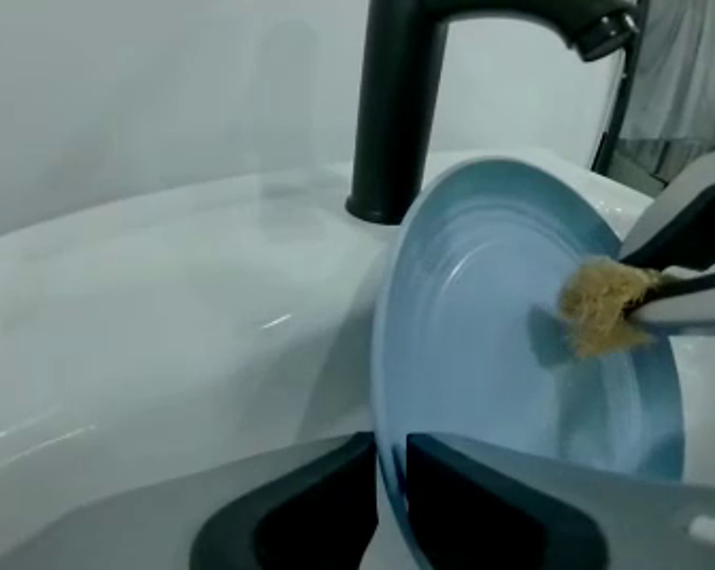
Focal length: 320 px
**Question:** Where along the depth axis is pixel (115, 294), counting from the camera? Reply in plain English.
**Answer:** Pixel (115, 294) has a depth from the camera of 11.2 cm.

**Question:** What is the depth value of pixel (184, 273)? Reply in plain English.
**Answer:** The z-distance from the camera to pixel (184, 273) is 12.9 cm.

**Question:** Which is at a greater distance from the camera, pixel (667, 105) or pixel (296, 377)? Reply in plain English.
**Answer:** In this photo, of pixel (667, 105) and pixel (296, 377), the more distant one is pixel (667, 105).

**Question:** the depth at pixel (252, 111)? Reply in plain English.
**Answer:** Looking through the camera, pixel (252, 111) is about 19.9 cm away.

